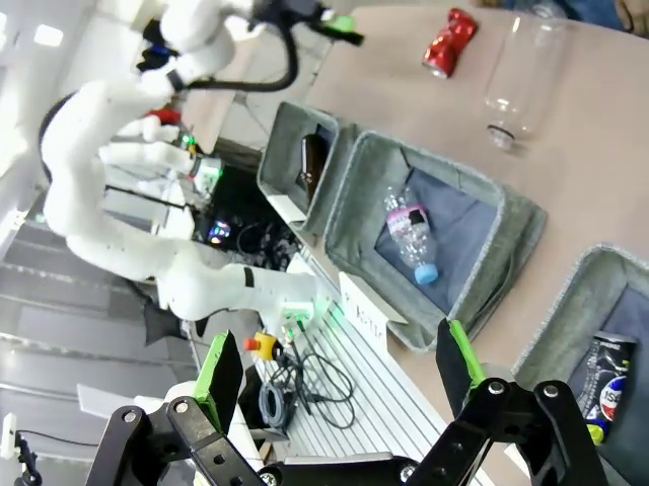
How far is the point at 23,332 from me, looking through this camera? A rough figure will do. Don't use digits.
one hundred ten inches
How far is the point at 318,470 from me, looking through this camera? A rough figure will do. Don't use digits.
three inches
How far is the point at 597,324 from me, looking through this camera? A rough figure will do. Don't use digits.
twelve inches
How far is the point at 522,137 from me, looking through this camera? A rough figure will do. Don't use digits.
eighteen inches
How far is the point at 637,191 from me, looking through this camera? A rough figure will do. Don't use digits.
twelve inches
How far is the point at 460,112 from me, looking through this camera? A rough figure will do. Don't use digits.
twenty-one inches
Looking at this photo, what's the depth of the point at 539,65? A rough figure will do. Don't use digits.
seventeen inches
